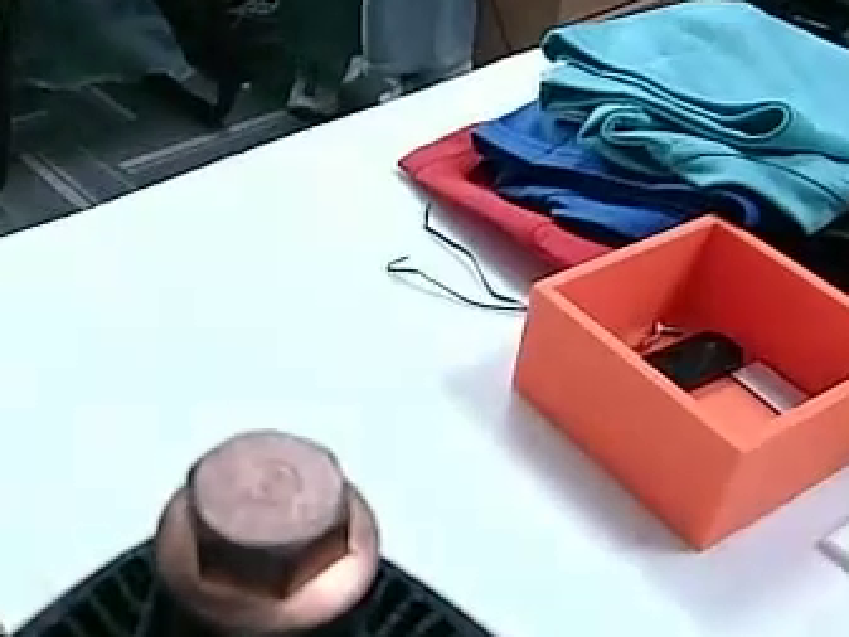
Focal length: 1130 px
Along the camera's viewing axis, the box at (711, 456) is 15 inches out.
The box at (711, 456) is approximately 5 inches in width.
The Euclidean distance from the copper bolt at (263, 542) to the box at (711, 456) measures 12 inches.
